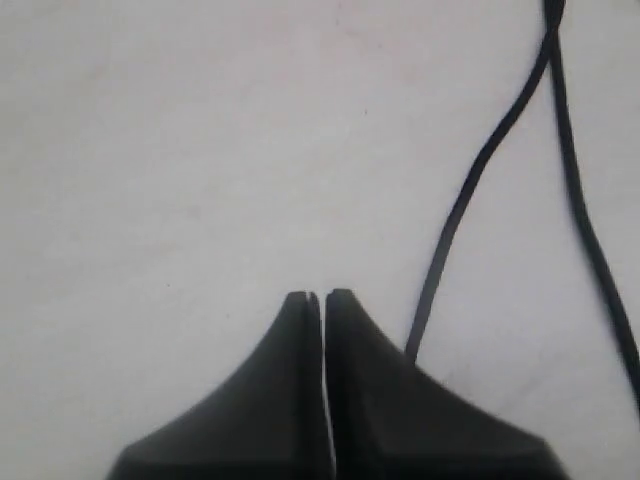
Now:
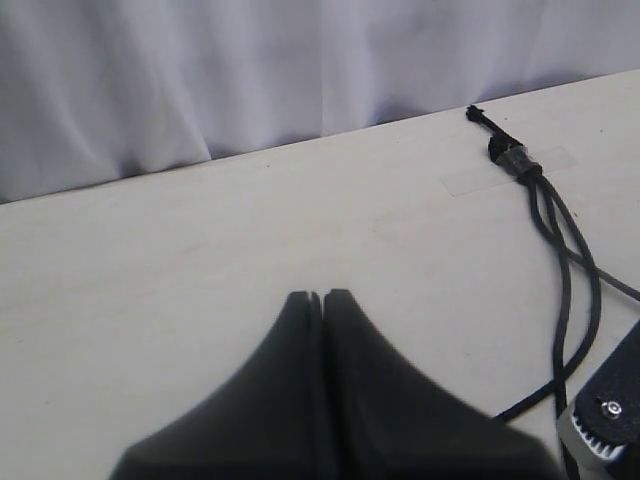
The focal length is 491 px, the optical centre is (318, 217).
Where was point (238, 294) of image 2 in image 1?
[159, 137]
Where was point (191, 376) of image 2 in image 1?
[112, 246]
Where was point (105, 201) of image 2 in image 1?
out of view
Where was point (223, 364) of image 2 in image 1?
[149, 229]
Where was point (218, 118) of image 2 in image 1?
out of view
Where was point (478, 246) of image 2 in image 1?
[474, 38]
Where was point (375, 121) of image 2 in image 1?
out of view
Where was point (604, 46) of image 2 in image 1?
out of view
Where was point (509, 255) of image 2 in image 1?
[515, 47]
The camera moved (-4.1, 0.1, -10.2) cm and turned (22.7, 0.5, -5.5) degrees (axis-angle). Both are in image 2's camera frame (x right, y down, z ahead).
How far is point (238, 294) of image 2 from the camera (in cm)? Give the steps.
Same point in image 1: (159, 137)
Lens distortion: small
With the camera's turn undone = (159, 137) rotated by (-22.7, -0.5, 5.5) degrees = (152, 319)
Disparity in x = 152 - 238 = -86 px
Pixels from centre = 152 - 318 = -166 px
Depth = (focal length * move right - pixels from centre * move ahead) / disparity = (491 * (-4.1) - (-166) * (-10.2)) / (-86) = (-2013.1 - 1693.2) / (-86) = -3706.3 / (-86) = 43.1 cm
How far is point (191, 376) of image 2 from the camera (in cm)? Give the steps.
Same point in image 1: (112, 246)
Lens distortion: small
With the camera's turn undone = (112, 246) rotated by (-22.7, -0.5, 5.5) degrees = (73, 434)
Disparity in x = 73 - 191 = -118 px
Pixels from centre = 73 - 318 = -245 px
Depth = (focal length * move right - pixels from centre * move ahead) / disparity = (491 * (-4.1) - (-245) * (-10.2)) / (-118) = (-2013.1 - 2499) / (-118) = -4512.1 / (-118) = 38.2 cm
